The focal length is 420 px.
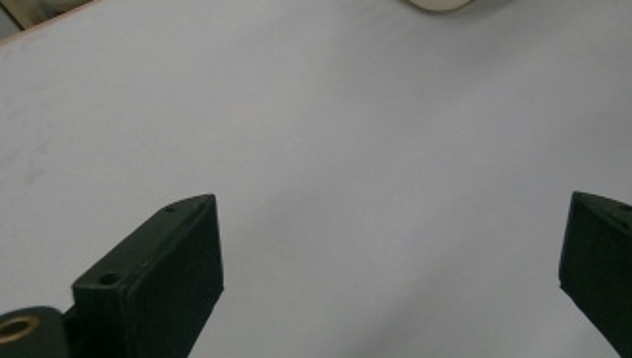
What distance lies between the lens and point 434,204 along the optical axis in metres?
0.18

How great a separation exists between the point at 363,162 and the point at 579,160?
0.325 ft

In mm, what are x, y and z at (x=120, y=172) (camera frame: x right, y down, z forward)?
(-108, -3, 240)

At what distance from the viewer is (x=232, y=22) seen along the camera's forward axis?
31.8cm

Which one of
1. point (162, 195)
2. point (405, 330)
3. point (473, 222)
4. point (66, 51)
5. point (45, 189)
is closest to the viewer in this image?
point (405, 330)

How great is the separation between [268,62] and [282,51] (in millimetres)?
13

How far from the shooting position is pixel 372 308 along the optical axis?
0.526 ft

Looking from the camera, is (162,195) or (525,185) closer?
(525,185)

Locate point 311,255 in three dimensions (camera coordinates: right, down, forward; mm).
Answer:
(-2, 33, 181)

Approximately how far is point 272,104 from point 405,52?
0.09 m

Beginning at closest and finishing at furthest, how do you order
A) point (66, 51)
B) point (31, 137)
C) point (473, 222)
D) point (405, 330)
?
point (405, 330), point (473, 222), point (31, 137), point (66, 51)

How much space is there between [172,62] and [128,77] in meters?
0.03

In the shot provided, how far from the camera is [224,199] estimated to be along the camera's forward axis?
21.2 cm

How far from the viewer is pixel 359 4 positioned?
0.30 m

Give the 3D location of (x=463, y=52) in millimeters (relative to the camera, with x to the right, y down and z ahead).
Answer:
(87, -75, 243)

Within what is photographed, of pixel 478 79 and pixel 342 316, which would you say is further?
pixel 478 79

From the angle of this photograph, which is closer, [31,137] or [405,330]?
[405,330]

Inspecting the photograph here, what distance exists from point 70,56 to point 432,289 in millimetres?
320

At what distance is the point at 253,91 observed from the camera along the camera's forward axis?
0.855 feet

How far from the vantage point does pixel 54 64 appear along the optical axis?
0.33 meters

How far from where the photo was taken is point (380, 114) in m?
0.23

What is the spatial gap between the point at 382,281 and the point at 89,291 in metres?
0.12

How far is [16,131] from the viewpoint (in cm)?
28.6
